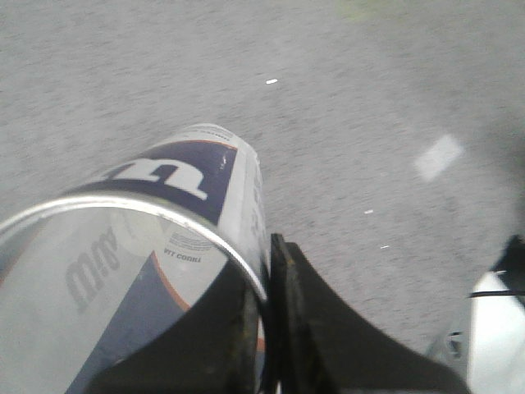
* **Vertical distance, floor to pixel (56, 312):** 17.5 cm.
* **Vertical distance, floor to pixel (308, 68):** 0.0 cm.
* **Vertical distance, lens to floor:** 32.8 cm.
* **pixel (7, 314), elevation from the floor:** 18.4 cm.
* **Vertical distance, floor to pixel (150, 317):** 16.4 cm.
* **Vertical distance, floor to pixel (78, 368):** 17.5 cm.
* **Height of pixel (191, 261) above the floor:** 14.9 cm.
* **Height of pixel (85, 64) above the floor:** 0.0 cm.
